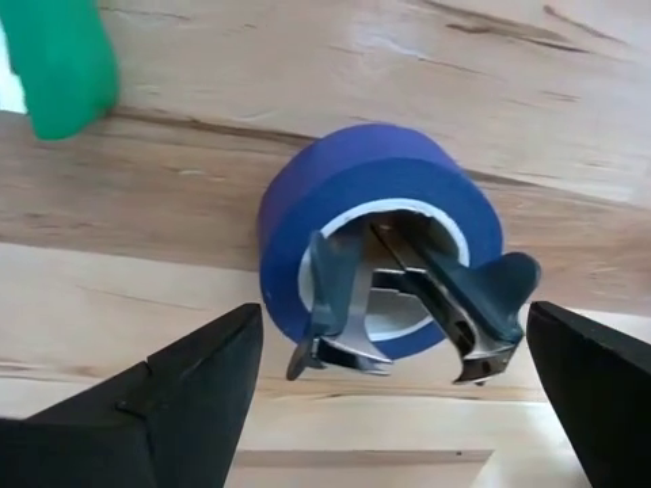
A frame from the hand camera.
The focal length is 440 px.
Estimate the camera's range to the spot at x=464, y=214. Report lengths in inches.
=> About 4.2 in from the camera.
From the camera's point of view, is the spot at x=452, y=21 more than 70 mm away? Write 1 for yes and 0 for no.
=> 1
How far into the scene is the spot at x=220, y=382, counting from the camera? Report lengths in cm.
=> Its depth is about 8.2 cm.
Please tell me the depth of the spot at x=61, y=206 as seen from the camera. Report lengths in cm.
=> About 11.7 cm.
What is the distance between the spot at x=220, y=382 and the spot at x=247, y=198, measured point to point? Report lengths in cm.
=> roughly 5.4 cm
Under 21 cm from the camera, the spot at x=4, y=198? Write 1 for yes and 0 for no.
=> 1
